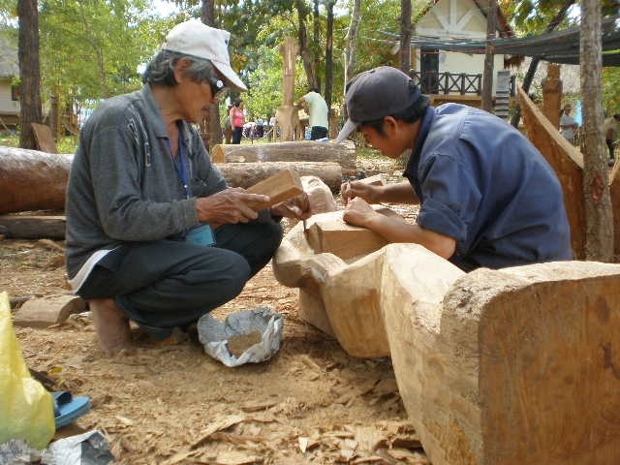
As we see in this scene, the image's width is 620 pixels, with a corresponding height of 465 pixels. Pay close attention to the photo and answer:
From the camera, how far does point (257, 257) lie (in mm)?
3105

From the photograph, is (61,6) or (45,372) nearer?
(45,372)

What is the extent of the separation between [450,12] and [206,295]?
2500cm

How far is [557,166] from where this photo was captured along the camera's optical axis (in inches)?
178

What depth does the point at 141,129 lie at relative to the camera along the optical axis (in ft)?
8.36

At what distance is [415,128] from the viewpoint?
7.85 feet

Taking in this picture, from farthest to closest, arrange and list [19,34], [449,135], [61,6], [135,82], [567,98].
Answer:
[135,82] > [567,98] > [61,6] > [19,34] > [449,135]

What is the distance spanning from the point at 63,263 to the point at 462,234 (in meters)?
3.55

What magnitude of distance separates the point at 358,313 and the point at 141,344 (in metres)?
1.12

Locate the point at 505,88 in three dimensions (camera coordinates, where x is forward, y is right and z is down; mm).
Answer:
(12414, 4005, -2952)

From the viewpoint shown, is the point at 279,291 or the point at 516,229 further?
the point at 279,291

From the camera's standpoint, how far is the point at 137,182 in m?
2.50

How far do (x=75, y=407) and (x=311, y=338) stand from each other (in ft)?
4.14

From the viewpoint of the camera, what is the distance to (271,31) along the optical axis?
72.4 feet

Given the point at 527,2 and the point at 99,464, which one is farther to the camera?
the point at 527,2

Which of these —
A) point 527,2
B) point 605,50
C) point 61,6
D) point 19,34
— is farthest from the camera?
point 527,2

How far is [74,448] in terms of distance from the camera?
65.3 inches

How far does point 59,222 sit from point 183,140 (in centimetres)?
305

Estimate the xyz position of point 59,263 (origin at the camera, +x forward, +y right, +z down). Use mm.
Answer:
(4664, -1931, 243)

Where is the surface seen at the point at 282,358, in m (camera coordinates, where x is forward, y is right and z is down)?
(2.60, -0.12, 0.54)

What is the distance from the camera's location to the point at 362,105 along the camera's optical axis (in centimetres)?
233

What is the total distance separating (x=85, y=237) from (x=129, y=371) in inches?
23.5

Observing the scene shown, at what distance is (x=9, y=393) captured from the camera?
1645mm
